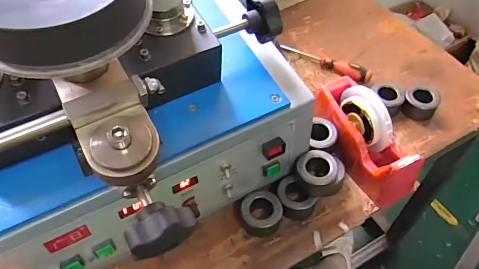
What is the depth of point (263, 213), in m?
0.572
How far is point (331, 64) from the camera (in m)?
0.788
